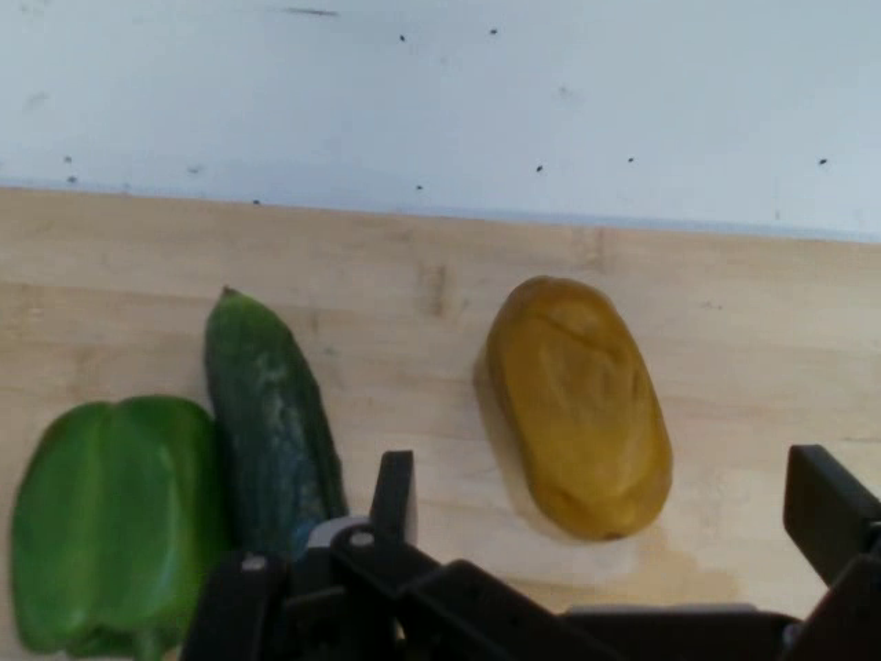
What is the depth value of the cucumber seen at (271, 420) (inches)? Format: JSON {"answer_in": 11.2}
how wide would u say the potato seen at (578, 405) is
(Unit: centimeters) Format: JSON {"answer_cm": 4.7}
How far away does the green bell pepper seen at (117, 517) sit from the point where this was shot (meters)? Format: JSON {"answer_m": 0.256}
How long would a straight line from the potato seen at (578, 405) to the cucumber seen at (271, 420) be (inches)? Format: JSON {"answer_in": 4.1}
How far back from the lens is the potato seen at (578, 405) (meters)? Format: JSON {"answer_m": 0.260}
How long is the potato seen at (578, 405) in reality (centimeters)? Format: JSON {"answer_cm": 9.1}
